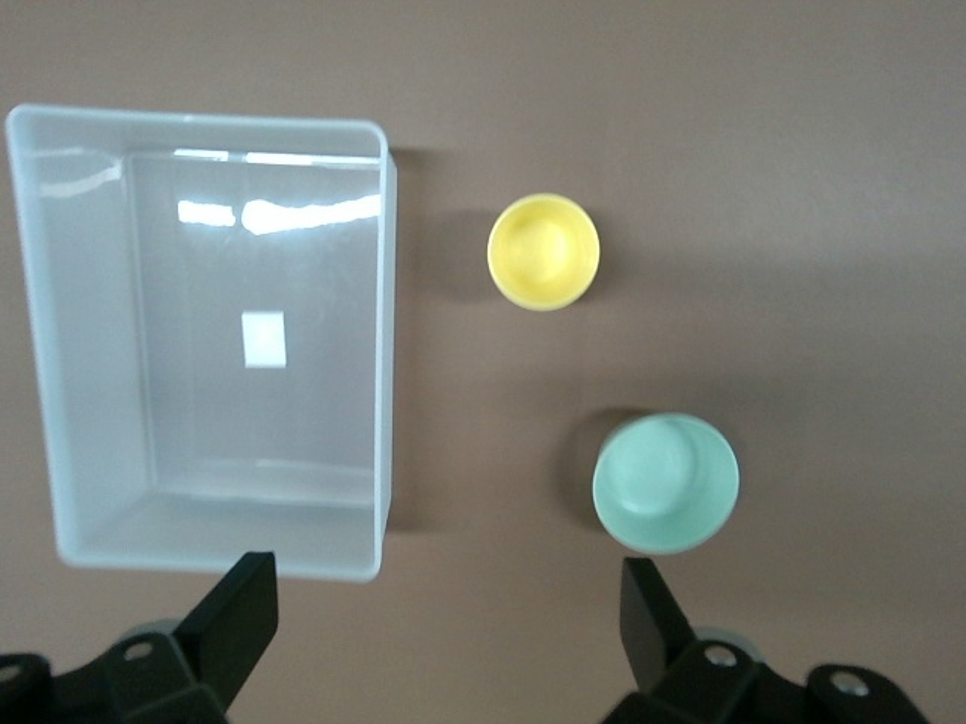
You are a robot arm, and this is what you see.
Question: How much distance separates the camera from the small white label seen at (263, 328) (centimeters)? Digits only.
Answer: 49.6

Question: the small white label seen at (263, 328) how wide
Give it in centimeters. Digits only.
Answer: 3.5

